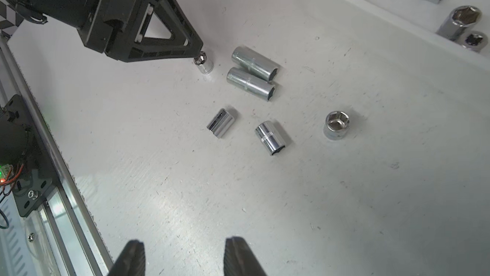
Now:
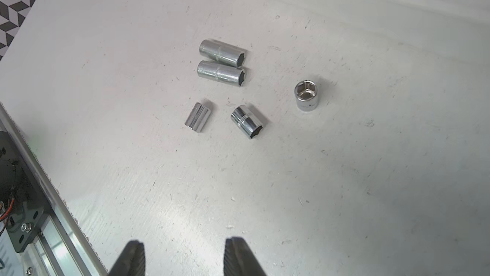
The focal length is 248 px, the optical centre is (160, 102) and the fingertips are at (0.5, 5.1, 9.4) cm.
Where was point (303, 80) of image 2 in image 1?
[335, 109]
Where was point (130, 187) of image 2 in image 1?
[142, 177]
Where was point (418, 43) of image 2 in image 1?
[460, 97]
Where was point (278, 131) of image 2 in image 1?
[300, 154]
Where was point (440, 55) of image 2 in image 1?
[479, 113]
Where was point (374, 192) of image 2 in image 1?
[387, 233]
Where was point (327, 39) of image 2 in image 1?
[365, 72]
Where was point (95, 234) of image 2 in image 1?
[101, 214]
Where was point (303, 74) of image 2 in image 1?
[335, 102]
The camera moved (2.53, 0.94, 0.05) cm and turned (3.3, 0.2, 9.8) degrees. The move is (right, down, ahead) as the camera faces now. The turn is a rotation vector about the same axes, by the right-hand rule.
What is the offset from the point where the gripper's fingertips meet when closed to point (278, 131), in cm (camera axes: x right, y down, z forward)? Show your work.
In image 1: (300, 154)
Lens distortion: small
Corrected for the turn = (300, 154) rotated by (-3.3, -0.2, -9.8) degrees = (308, 144)
Disparity in x = 308 - 278 = 30 px
Pixels from centre = 308 - 160 = 148 px
Depth = (focal length * move right - pixels from centre * move ahead) / disparity = (248 * 2.53 - 148 * 0.05) / 30 = (627.44 - 7.4) / 30 = 620.04 / 30 = 20.7 cm
Right of the camera ~ 9.8 cm
Down from the camera ~ 2.2 cm
From the fingertips = (right, down, depth) - fingertips = (9.8, 2.2, 20.7) - (0.5, 5.1, 9.4) = (9.3, -2.9, 11.3) cm
Between the fingers? no
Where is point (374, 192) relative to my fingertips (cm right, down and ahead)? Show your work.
In image 1: (387, 233)
Lens distortion: small
Corrected for the turn = (387, 233) rotated by (-3.3, -0.2, -9.8) degrees = (412, 209)
Disparity in x = 412 - 374 = 38 px
Pixels from centre = 412 - 160 = 252 px
Depth = (focal length * move right - pixels from centre * move ahead) / disparity = (248 * 2.53 - 252 * 0.05) / 38 = (627.44 - 12.6) / 38 = 614.84 / 38 = 16.2 cm
Right of the camera ~ 14.0 cm
Down from the camera ~ 5.5 cm
From the fingertips = (right, down, depth) - fingertips = (14.0, 5.5, 16.2) - (0.5, 5.1, 9.4) = (13.5, 0.4, 6.8) cm
Between the fingers? no
